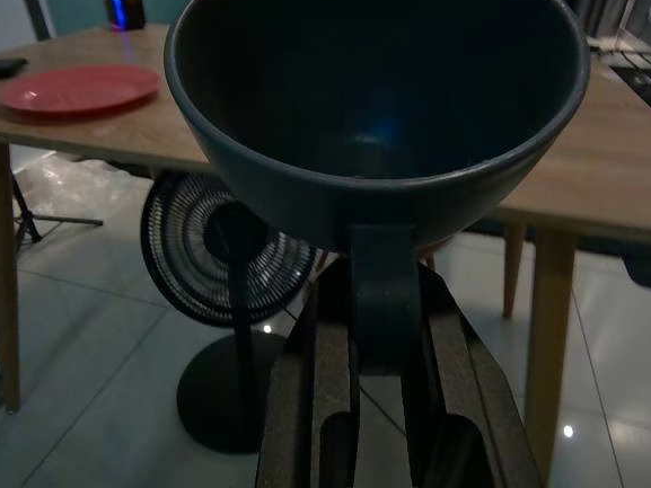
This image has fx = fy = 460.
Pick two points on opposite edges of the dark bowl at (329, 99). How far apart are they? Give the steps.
True size ≈ 7.8 cm
Endpoints: (174, 99), (582, 99)
Apparent size = 582 - 174 = 408 px
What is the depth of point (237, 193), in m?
0.10
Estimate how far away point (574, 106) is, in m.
0.08
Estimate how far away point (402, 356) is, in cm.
7.5
